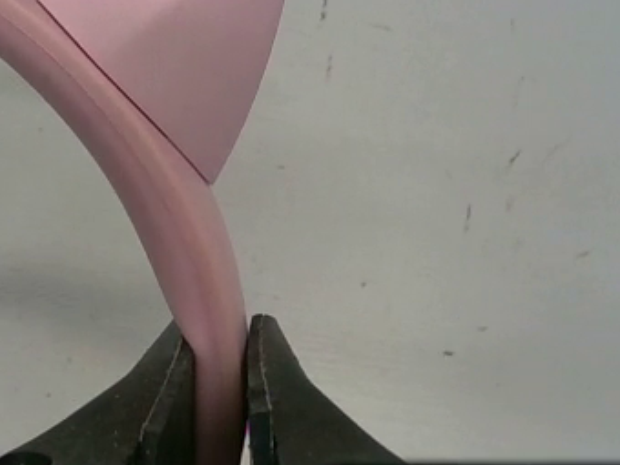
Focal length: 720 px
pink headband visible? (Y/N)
Y
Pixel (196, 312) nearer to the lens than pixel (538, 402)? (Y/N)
Y
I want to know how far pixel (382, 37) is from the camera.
About 38.4 cm
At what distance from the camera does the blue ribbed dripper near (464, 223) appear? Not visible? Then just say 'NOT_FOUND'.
NOT_FOUND
